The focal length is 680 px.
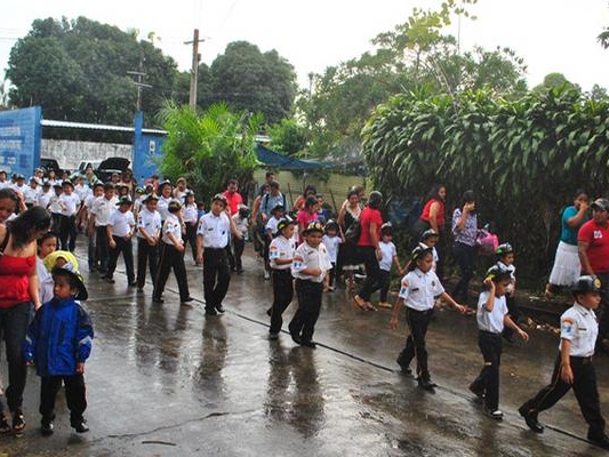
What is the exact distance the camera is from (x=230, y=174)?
17.9 meters

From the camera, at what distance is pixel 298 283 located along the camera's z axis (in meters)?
7.50

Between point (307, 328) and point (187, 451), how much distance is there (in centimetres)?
302

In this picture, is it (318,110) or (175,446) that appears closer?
(175,446)

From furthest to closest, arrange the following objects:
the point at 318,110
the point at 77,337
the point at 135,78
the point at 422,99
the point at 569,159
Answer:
the point at 135,78 → the point at 318,110 → the point at 422,99 → the point at 569,159 → the point at 77,337

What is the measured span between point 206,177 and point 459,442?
45.8 feet

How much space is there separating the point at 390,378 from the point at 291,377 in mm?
959

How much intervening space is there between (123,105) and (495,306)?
127 feet

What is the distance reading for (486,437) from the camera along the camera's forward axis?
524 centimetres

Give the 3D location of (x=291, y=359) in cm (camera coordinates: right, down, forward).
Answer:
(-13, 136, 704)

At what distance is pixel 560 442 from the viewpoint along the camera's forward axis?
17.2 ft

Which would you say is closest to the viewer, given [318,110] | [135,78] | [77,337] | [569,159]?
[77,337]

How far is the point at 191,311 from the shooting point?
9.15 metres

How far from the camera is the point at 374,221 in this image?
9.64 metres

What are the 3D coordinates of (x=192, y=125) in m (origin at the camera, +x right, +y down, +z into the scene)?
(-3.06, -2.83, 18.51)

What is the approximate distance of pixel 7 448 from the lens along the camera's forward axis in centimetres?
454

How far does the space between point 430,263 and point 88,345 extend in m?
3.30

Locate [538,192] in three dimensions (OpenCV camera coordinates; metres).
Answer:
(3.42, -0.52, 9.89)

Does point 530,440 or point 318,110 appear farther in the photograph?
point 318,110

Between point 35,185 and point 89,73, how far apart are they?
29.4 metres

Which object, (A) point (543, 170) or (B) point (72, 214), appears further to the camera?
(B) point (72, 214)

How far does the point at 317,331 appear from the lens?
27.3ft

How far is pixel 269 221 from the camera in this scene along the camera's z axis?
1124 centimetres
